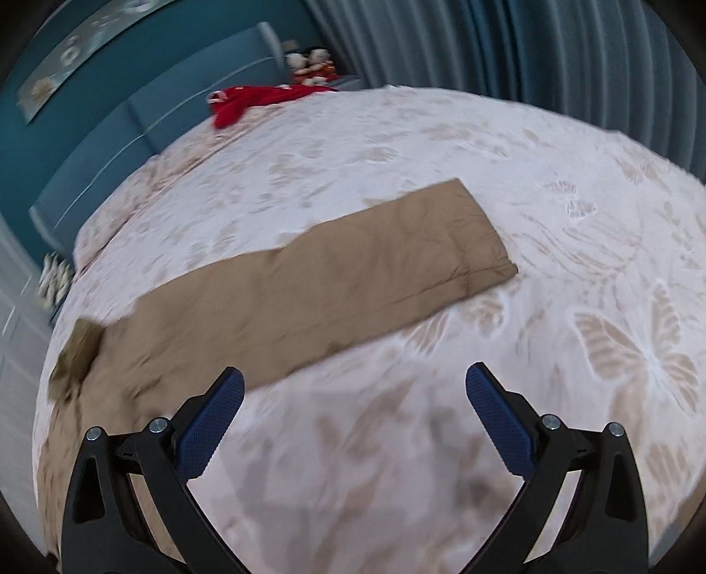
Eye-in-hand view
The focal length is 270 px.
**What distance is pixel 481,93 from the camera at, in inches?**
Approximately 33 inches

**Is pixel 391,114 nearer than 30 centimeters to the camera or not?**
No

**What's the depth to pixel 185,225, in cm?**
Approximately 50 centimeters

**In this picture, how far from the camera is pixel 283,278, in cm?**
Approximately 23 centimeters

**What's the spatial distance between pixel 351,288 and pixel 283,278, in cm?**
Approximately 6 centimeters

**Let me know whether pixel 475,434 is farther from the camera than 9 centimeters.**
Yes

